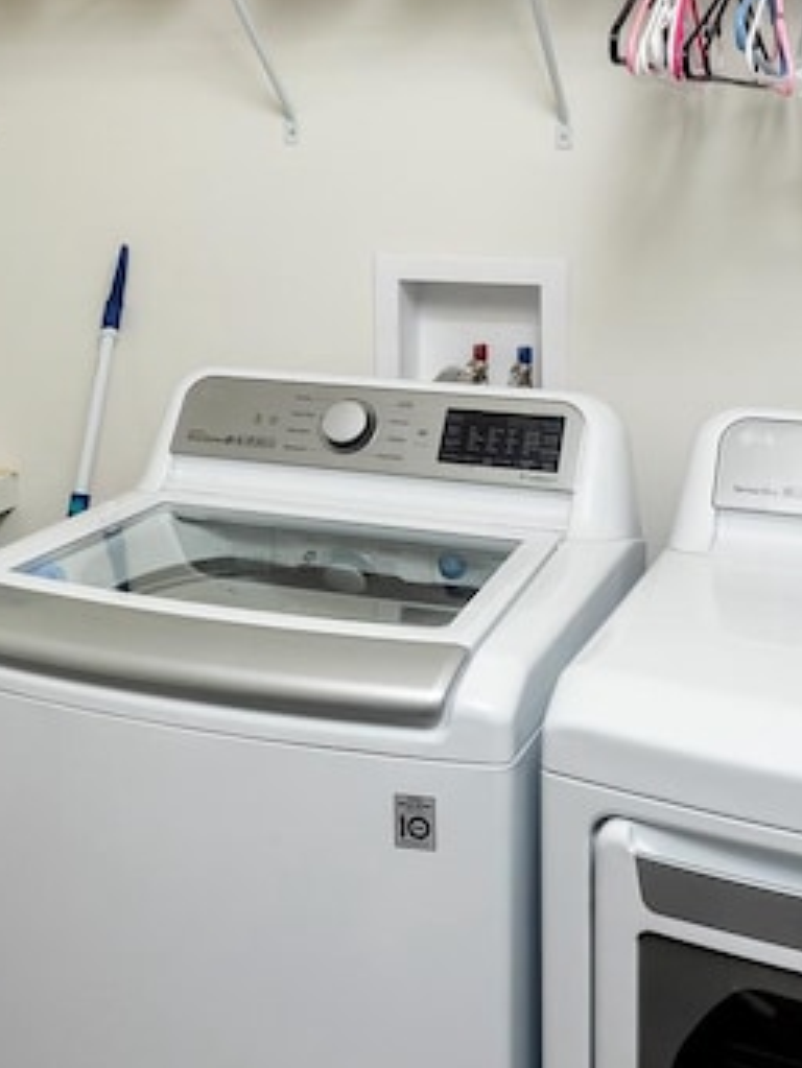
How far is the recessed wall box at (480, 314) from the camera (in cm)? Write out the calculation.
Opposite edges: (373, 318), (563, 325)
Actual span ≈ 26.9 cm
Apparent span = √((563 - 373)² + (325 - 318)²) = 190 px
Focal length ≈ 1660 px
Depth = focal length · actual span / apparent span = 1660 · 26.9 / 190 = 235.0 cm
